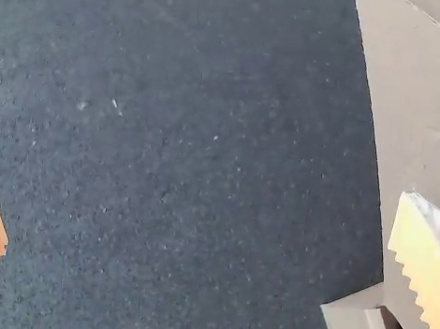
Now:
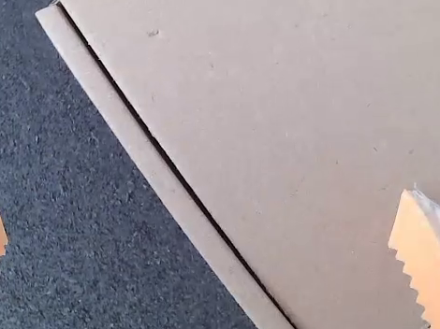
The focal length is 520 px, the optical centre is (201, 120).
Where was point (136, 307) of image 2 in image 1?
out of view
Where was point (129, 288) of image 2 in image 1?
out of view
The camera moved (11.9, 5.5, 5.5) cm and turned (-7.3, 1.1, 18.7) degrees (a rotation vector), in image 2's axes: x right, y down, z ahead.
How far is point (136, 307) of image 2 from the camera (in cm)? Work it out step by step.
Same point in image 1: out of view, so can't triangulate
Estimated depth: about 19.6 cm
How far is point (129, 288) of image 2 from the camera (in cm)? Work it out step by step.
Same point in image 1: out of view, so can't triangulate
Estimated depth: about 19.7 cm
